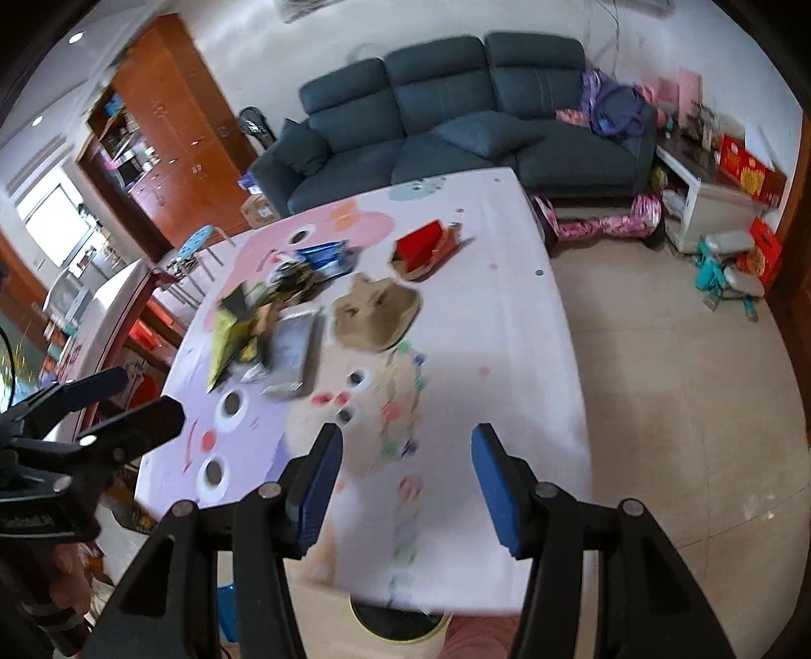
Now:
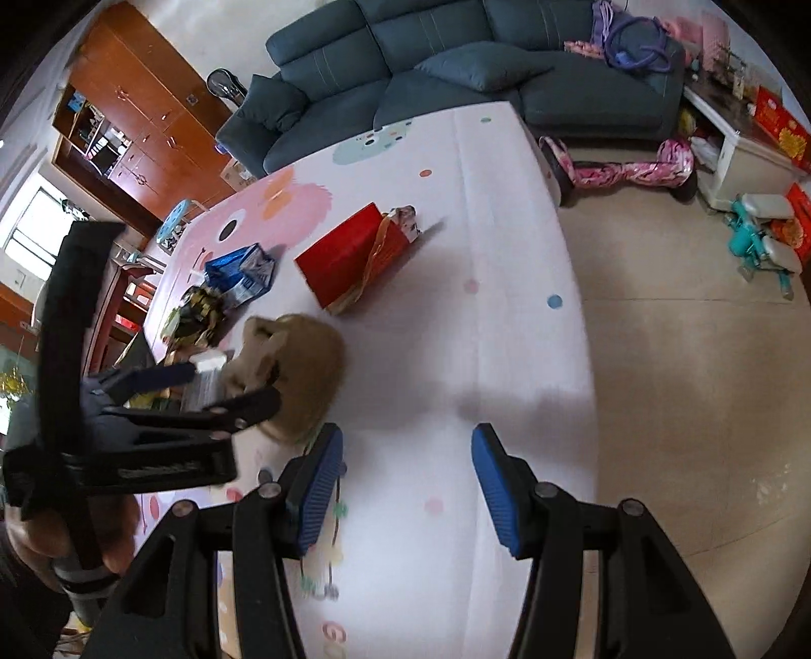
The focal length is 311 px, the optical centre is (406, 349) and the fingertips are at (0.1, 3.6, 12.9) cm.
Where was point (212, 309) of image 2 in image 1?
[310, 276]
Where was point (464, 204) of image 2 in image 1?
[487, 229]
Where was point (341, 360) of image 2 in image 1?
[415, 304]
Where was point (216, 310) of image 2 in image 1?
[310, 279]
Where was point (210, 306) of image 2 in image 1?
[309, 274]
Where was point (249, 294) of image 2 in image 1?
[338, 271]
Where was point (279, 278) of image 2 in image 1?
[359, 265]
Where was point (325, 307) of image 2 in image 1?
[402, 276]
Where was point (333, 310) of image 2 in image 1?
[408, 278]
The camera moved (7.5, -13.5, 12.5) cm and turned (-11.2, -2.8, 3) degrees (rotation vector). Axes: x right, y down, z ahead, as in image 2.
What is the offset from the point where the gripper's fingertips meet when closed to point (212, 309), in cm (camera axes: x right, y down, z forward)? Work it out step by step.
Same point in image 1: (310, 276)
Lens distortion: too large to triangulate
Depth ≈ 27.1 cm
Right of the camera ≈ -19.9 cm
Down from the camera ≈ -4.0 cm
From the fingertips = (right, down, depth) - fingertips = (-19.9, -4.0, 27.1) - (0.1, 3.6, 12.9) = (-20.0, -7.6, 14.2) cm
Would the fingertips close on that exact spot? no
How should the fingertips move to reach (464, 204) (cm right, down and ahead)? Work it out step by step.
Same point in image 1: (487, 229)
Lens distortion: too large to triangulate
Depth ≈ 24.7 cm
Right of the camera ≈ 5.0 cm
Down from the camera ≈ -12.6 cm
From the fingertips = (right, down, depth) - fingertips = (5.0, -12.6, 24.7) - (0.1, 3.6, 12.9) = (4.9, -16.2, 11.8) cm
Would the fingertips close on that exact spot? no
